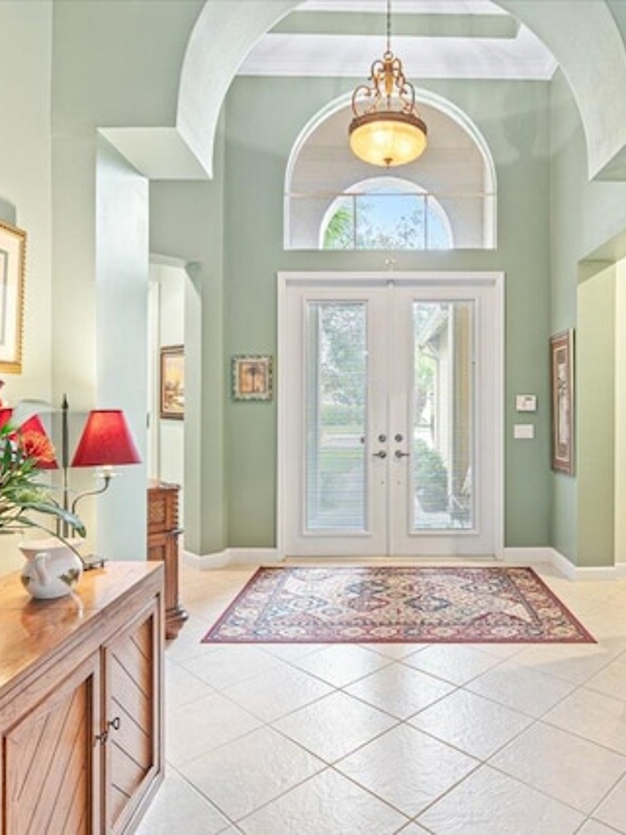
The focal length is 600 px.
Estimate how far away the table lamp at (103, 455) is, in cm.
218.4
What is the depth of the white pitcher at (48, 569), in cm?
174.4
